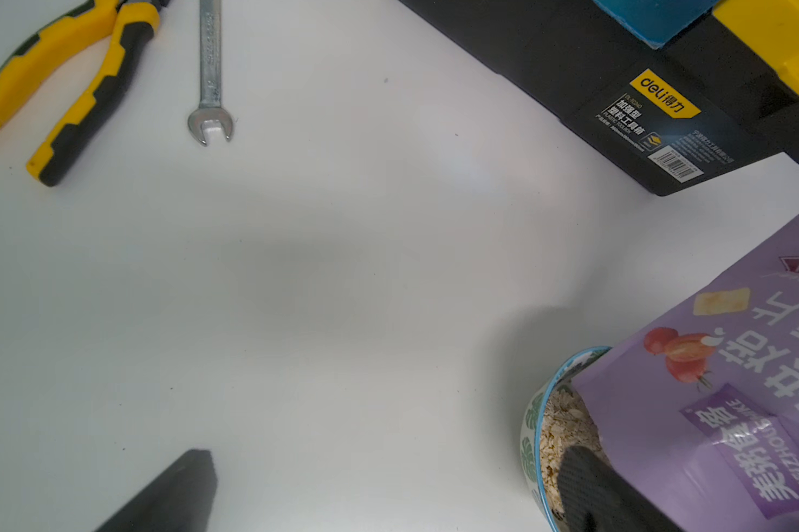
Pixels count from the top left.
**Question:** Sideways distance, fingertips to the pliers at pixel (120,10) (mm)?
**Answer:** The left/right gap between the gripper fingers and the pliers at pixel (120,10) measures 164 mm left.

**Question:** To point directly at the small wrench at pixel (210,114), which way does the arm need to shift in the wrist camera view, upward or downward?
**Answer:** Pointing the TCP at the small wrench at pixel (210,114) means moving it in the image up.

**Question:** Determine the axial distance between the fingertips and the pliers at pixel (120,10). In mm, please.
**Answer:** The forward distance from the fingertips along the gripper's pointing direction to the pliers at pixel (120,10) is 203 mm.

**Question:** For alignment with the small wrench at pixel (210,114), is a rightward move of the end effector required? (Y/N)
**Answer:** N

**Question:** What distance is the bowl at pixel (578,362) from the robot's fingertips (mm)?
**Answer:** The bowl at pixel (578,362) sits 195 mm from the gripper's fingertips.

**Question:** Self-check: in my camera frame, up or down to aim at the pliers at pixel (120,10)?
**Answer:** To face the pliers at pixel (120,10) head-on, the arm should shift in its camera frame up.

